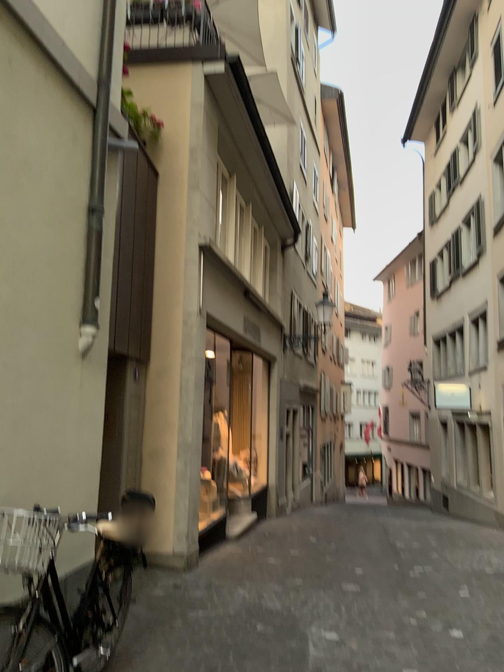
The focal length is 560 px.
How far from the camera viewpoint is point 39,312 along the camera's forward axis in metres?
3.31

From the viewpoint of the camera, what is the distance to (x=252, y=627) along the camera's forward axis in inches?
174

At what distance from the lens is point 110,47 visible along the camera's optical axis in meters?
4.09

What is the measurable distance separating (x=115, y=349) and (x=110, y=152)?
4.74 feet

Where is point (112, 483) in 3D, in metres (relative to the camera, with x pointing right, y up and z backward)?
(-1.07, -1.13, -4.28)

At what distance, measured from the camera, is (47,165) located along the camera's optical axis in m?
3.41

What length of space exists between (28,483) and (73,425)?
1.98 ft

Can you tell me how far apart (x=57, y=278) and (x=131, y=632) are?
8.73 feet

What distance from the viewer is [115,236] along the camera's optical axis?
420 centimetres

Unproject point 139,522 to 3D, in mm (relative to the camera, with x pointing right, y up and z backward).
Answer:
(-800, -1321, -3943)

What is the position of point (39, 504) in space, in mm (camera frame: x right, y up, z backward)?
(-1241, -987, -3264)

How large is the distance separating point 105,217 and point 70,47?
44.2 inches

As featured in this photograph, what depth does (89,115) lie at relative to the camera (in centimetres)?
399

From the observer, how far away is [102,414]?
13.6ft

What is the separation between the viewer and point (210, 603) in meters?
4.80

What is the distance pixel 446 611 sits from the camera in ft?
15.9
